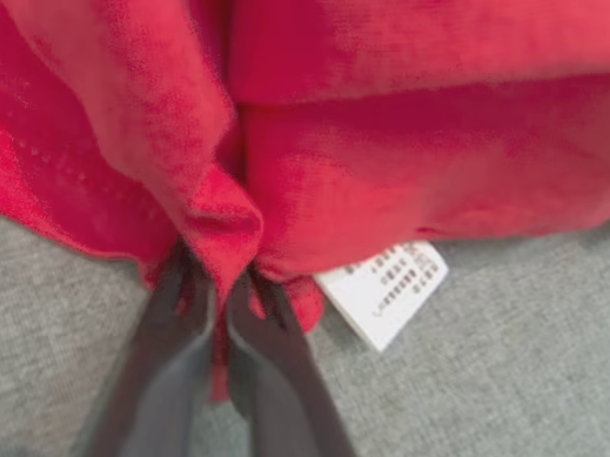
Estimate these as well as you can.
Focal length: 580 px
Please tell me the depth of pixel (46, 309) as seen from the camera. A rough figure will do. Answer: 82 mm.
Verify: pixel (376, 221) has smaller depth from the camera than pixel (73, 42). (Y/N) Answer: N.
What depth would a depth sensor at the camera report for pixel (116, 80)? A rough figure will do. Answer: 68 mm.
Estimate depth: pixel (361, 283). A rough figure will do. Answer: 103 mm.
